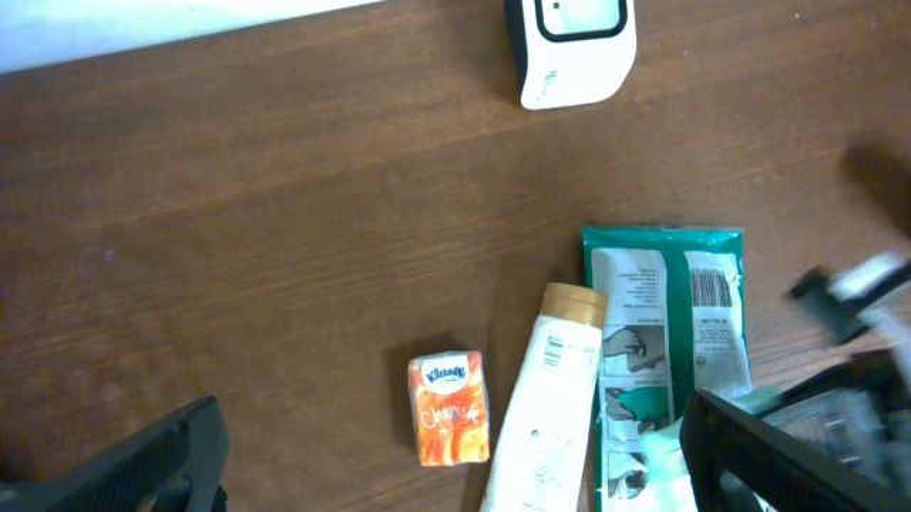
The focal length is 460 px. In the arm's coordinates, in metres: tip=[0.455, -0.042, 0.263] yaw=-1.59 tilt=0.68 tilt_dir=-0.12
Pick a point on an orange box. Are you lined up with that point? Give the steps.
Orange box: pixel (447, 388)
Going straight down, the gripper lands at: (429, 376)
Offset right in the picture: about 0.013 m
Offset up in the picture: about -0.009 m
Picture right, in the arm's axes = (cos(yaw), sin(yaw)) = (cos(-1.59), sin(-1.59)) = (-0.019, -1.000)
Picture up, in the arm's axes = (-sin(yaw), cos(yaw)) = (1.000, -0.019)
Move = offset right * picture right + offset up * picture up = 0.013 * (-0.019, -1.000) + (-0.009) * (1.000, -0.019) = (-0.009, -0.013) m
Target = tip + move = (0.455, -0.042) + (-0.009, -0.013) = (0.446, -0.055) m
Length of the move = sqrt((-0.009)^2 + (-0.013)^2) = 0.016 m
Lined up (within 0.02 m)? 0.016 < 0.02, so yes
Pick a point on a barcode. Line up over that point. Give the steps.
Barcode: pixel (709, 286)
Going straight down, the gripper lands at: (429, 376)
Offset right in the picture: about 0.228 m
Offset up in the picture: about 0.071 m
Picture right, in the arm's axes = (cos(yaw), sin(yaw)) = (cos(-1.59), sin(-1.59)) = (-0.019, -1.000)
Picture up, in the arm's axes = (-sin(yaw), cos(yaw)) = (1.000, -0.019)
Move = offset right * picture right + offset up * picture up = 0.228 * (-0.019, -1.000) + 0.071 * (1.000, -0.019) = (0.067, -0.229) m
Target = tip + move = (0.455, -0.042) + (0.067, -0.229) = (0.522, -0.271) m
Length of the move = sqrt(0.067^2 + (-0.229)^2) = 0.239 m
Lined up before moving (within 0.02 m)? 0.239 >= 0.02, so no
